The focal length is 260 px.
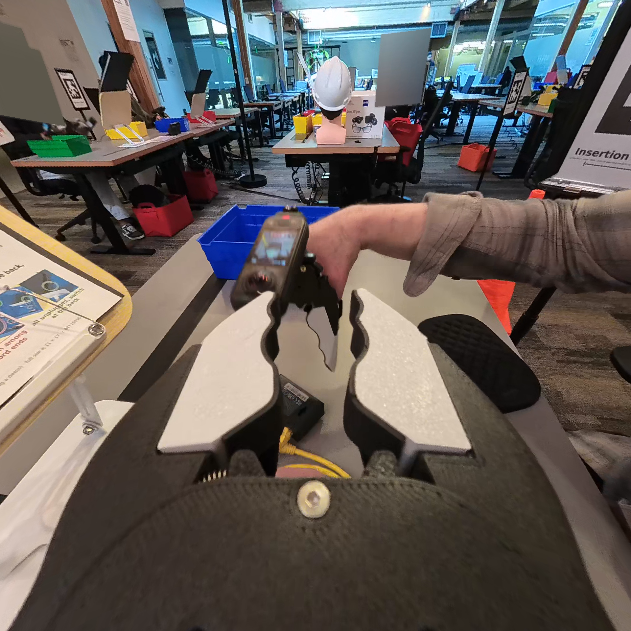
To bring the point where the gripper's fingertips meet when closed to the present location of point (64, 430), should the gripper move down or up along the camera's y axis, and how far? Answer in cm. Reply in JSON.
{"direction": "down", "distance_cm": 16.5}

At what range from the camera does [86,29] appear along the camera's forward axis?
14.908 feet

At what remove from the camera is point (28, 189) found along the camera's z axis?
7.306ft

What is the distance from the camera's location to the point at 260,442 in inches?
2.81

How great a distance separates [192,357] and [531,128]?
4843 mm

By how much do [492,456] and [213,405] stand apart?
0.224 feet

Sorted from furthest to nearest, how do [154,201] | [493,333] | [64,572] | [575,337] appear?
[154,201] → [575,337] → [493,333] → [64,572]

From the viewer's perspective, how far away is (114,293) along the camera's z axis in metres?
0.290

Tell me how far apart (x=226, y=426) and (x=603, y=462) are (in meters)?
0.538

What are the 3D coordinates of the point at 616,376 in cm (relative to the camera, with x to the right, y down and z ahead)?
(140.2, 28.4, 123.4)

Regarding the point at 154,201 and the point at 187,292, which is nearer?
the point at 187,292

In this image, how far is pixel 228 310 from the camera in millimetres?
539

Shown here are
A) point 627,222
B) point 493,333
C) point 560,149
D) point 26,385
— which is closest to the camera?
point 26,385

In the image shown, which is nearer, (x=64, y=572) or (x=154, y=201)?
(x=64, y=572)

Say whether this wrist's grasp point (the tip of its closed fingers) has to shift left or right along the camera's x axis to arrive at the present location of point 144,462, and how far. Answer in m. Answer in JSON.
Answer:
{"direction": "left", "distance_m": 0.038}

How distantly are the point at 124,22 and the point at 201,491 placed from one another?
195.95 inches

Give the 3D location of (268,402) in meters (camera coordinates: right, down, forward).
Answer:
(-0.013, 0.023, 0.071)

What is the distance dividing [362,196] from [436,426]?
295.5 centimetres

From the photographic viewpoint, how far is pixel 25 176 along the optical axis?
2154 millimetres

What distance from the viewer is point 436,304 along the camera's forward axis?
0.533 m

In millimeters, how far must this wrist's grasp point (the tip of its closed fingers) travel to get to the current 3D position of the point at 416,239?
230

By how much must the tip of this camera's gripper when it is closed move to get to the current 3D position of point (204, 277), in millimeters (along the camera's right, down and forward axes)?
(-264, -81, 489)

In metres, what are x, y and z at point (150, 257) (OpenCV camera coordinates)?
(-1.389, -0.487, 2.221)

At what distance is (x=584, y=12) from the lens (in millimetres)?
4555

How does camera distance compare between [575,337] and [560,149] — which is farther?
[575,337]

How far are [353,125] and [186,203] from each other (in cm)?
175.4

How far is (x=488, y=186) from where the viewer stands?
333.9cm
